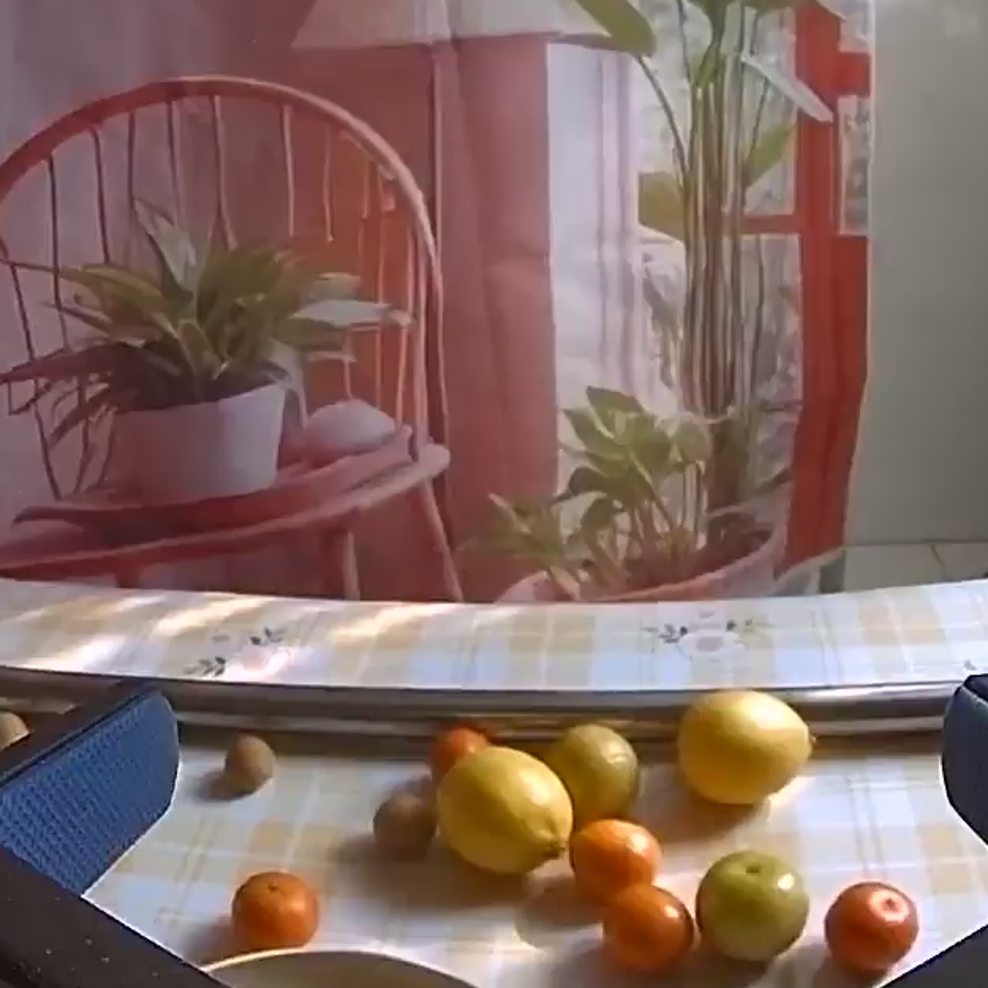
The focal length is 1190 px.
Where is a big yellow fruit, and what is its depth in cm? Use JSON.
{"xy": [503, 806], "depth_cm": 49.2}
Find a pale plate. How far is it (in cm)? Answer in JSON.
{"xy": [337, 977], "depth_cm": 42.6}
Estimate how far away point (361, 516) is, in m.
1.017
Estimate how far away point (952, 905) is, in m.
0.470
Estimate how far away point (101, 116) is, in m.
0.802
